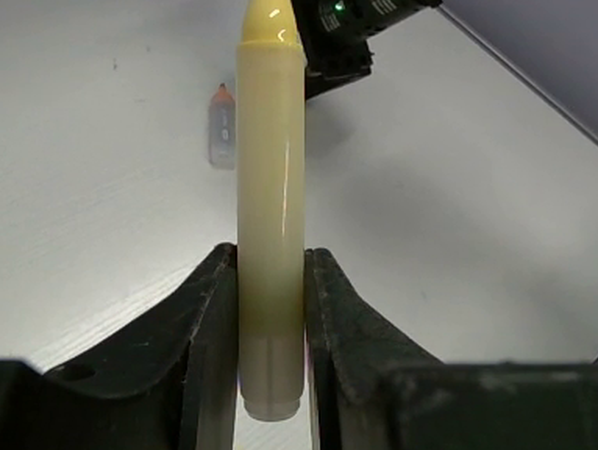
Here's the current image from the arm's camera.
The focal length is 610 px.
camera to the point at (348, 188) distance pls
That's 0.59m.
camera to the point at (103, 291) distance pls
That's 0.46m.
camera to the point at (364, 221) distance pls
That's 0.58m.
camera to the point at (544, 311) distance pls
That's 0.58m.
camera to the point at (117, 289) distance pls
That's 0.47m.
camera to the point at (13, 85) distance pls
That's 0.55m.
